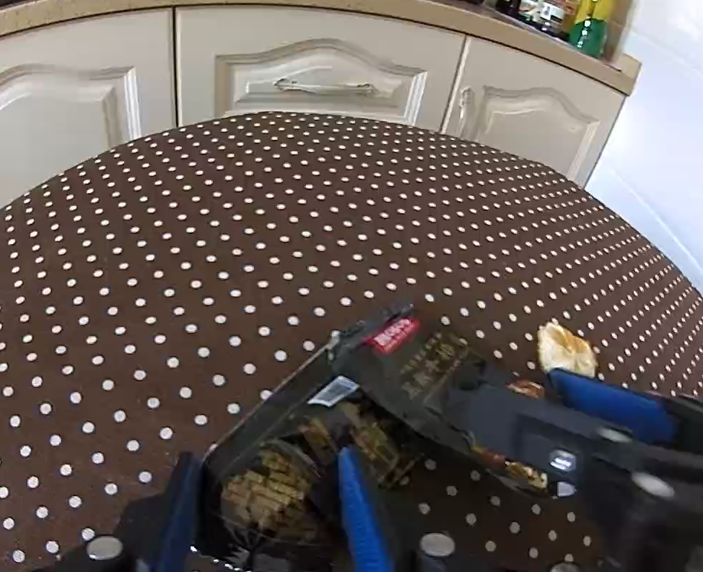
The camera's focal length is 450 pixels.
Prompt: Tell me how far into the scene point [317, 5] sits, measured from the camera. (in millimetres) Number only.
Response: 487

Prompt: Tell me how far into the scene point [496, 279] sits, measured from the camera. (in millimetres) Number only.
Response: 214

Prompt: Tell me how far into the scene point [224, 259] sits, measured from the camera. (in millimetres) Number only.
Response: 184

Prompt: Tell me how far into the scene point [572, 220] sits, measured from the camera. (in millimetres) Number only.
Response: 287

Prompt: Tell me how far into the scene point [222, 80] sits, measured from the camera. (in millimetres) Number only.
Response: 526

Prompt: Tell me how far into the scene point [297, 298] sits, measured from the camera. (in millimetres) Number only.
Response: 176

